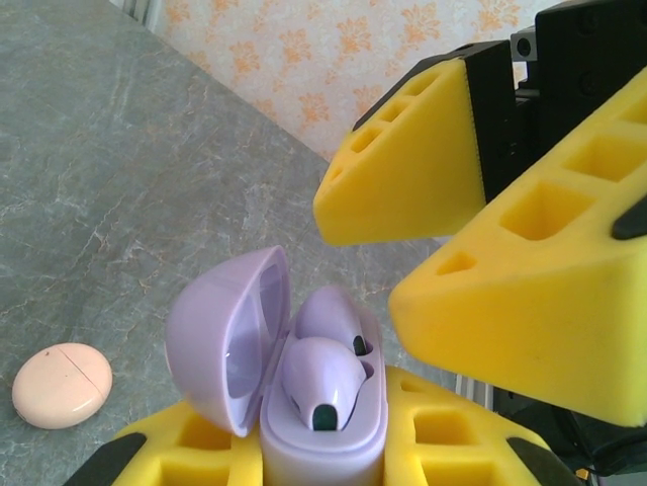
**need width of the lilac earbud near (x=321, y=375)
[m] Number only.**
0.013

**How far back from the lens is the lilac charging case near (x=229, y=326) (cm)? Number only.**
5.9

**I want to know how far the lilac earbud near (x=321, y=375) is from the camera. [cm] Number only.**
6.0

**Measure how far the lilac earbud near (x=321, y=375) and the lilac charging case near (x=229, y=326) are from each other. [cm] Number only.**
1.6

